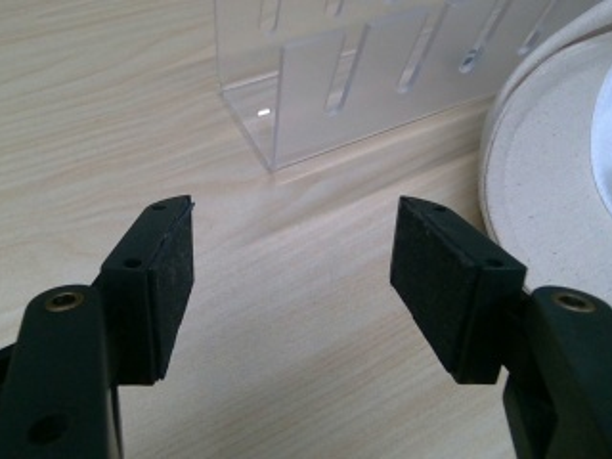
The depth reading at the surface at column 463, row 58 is 0.201 m.
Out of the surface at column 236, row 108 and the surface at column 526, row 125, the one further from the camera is the surface at column 236, row 108.
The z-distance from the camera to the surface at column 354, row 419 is 0.145 m.
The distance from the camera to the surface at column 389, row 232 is 0.190 m.
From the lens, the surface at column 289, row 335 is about 0.158 m away.
